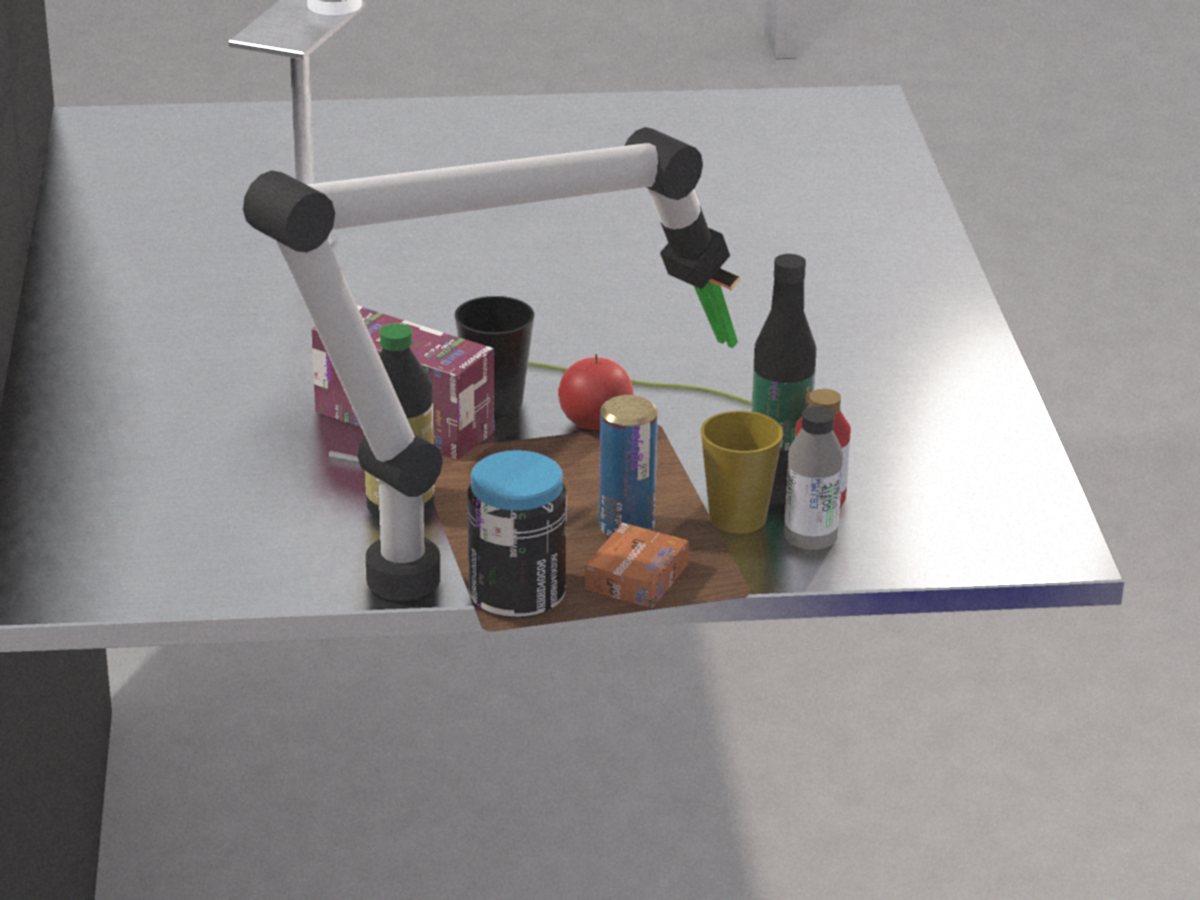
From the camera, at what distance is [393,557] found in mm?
2563

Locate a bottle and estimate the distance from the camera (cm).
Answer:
(785, 357), 268.2 cm

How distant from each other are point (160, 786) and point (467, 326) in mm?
1233

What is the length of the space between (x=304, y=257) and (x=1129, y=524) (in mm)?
2392

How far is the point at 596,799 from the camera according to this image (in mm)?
3832

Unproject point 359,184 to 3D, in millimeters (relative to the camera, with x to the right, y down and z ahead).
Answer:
(-201, -221, 2349)

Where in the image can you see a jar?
(517, 534)

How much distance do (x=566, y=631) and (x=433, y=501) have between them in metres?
1.486

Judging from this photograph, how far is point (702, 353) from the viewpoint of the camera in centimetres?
297.8

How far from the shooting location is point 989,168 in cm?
555.7

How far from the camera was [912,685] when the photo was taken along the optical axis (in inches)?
160.13

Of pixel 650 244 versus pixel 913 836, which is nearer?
pixel 650 244

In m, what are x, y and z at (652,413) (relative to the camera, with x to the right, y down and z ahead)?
(0.049, -0.034, 2.605)

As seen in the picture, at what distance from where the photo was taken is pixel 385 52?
6.011 meters

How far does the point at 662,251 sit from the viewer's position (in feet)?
8.815

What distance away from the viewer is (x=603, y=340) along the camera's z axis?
3.000 m

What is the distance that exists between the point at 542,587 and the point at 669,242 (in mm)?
365

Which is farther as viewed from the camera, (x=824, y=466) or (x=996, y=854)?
(x=996, y=854)

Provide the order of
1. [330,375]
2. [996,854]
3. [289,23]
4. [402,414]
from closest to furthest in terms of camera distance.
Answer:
1. [402,414]
2. [330,375]
3. [289,23]
4. [996,854]
